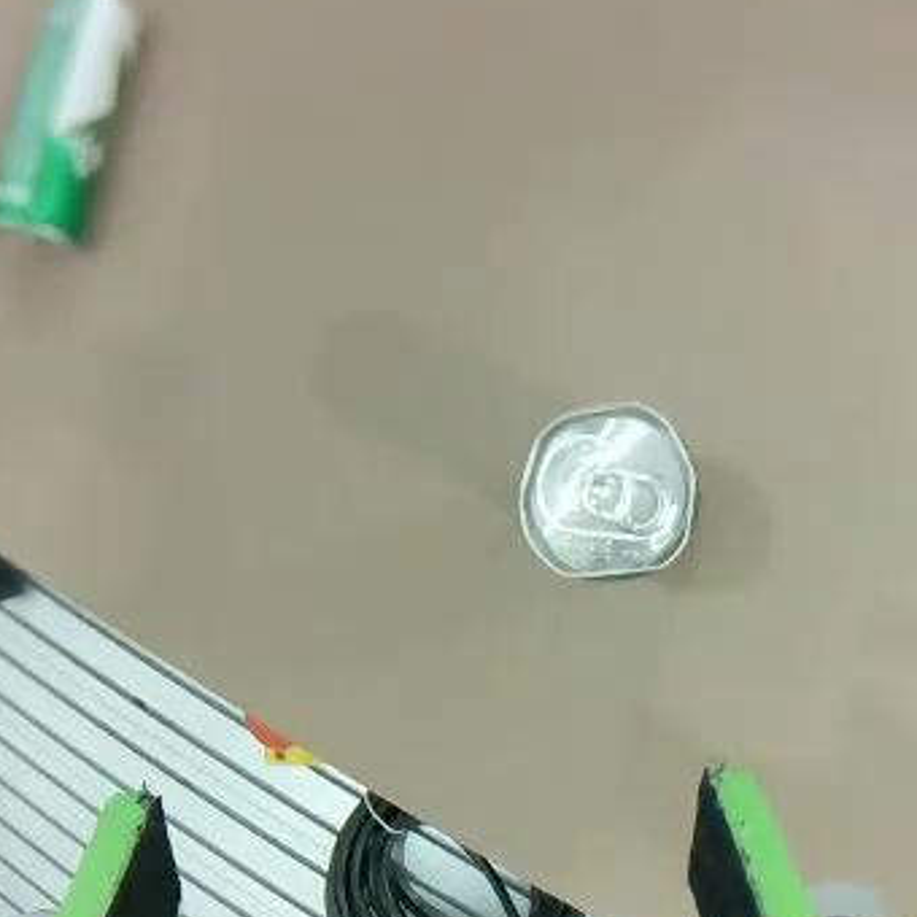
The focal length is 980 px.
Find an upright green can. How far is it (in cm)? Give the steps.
Pixel: (610, 486)
Edges: (519, 492), (697, 492)
Span in pixels = 697 − 519 = 178 px
Physical span ≈ 4.9 cm
Distance = focal length × physical span ÷ span in pixels = 980 × 4.9 ÷ 178 = 27.0 cm
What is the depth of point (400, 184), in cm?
41.6
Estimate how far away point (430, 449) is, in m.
0.410
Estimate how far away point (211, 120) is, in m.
0.444
